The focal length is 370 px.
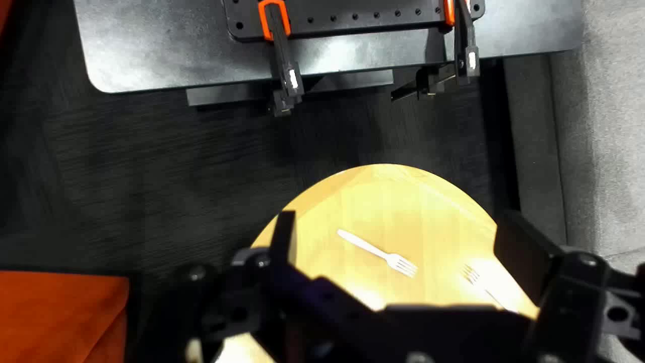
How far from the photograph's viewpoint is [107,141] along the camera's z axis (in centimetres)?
104.7

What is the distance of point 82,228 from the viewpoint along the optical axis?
3.437 feet

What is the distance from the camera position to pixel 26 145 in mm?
1011

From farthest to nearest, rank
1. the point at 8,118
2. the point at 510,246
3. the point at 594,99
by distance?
the point at 8,118 → the point at 594,99 → the point at 510,246

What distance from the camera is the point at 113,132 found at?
104.9cm

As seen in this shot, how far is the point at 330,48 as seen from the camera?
50.1cm

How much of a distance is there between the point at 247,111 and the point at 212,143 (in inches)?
5.54

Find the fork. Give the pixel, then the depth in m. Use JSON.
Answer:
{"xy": [471, 274], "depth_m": 0.710}

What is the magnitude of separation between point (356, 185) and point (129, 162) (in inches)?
29.40

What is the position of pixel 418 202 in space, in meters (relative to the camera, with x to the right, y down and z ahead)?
(0.170, 0.035, 0.668)

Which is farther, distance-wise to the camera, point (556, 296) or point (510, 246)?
point (510, 246)

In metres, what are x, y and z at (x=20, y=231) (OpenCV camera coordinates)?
(-0.838, 0.132, 1.020)

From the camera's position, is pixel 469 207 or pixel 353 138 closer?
pixel 469 207

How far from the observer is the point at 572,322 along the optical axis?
82 mm

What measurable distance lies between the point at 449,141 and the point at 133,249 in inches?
41.17

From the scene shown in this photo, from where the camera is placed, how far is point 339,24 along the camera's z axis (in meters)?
0.481

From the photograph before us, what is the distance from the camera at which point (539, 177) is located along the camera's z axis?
41.25 inches

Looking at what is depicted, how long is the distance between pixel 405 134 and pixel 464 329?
1168mm
